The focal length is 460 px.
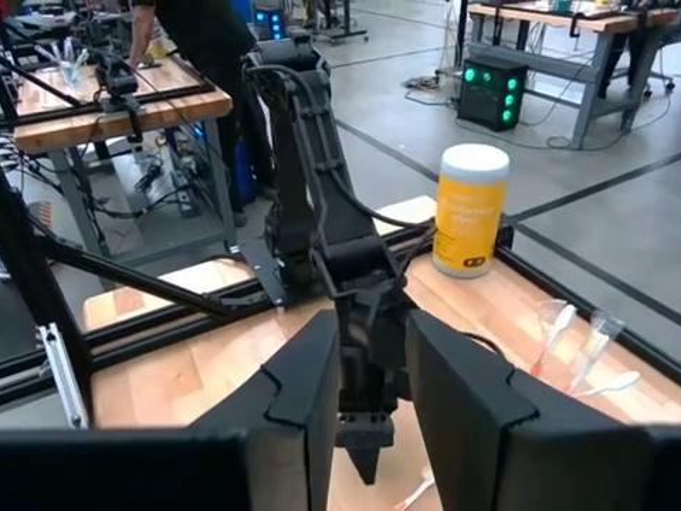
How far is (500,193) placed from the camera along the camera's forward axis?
75.1 cm

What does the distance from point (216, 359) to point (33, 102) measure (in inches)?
66.03

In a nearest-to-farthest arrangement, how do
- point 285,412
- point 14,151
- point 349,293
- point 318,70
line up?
point 285,412
point 349,293
point 318,70
point 14,151

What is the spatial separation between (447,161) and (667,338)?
1.634 metres

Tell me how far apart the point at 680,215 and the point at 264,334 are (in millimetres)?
2729

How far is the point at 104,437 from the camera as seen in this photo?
0.116 ft

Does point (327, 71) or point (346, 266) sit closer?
point (346, 266)

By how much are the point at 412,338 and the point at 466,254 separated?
2.378 ft

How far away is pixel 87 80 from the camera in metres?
1.897

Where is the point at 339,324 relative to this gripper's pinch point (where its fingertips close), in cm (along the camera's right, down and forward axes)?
(-1.0, 5.2, 35.7)

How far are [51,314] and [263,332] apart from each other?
29.5 centimetres

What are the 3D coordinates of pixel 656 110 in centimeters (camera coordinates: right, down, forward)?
(266.2, -122.7, 387.6)

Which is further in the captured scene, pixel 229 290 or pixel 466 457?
pixel 229 290

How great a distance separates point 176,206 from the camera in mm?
2309

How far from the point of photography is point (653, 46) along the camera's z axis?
127.15 inches

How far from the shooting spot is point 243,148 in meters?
2.377

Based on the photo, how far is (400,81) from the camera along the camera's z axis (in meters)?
4.906

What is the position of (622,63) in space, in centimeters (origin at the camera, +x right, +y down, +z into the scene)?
(227.6, -155.5, 370.9)

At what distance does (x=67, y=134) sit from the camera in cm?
159.4

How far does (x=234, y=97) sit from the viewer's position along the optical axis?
2118mm

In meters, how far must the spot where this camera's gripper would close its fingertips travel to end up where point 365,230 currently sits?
0.378

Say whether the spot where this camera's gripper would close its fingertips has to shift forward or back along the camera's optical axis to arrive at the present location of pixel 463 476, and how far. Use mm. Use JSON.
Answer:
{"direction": "back", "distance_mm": 34}

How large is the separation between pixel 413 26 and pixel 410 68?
1.510 meters

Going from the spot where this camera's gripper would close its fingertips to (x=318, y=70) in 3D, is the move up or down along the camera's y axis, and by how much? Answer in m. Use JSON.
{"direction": "up", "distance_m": 0.227}

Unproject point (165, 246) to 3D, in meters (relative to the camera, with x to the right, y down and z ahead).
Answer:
(-0.773, -0.041, 2.011)

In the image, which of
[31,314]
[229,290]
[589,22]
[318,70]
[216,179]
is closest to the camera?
[318,70]

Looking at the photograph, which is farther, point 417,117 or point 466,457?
point 417,117
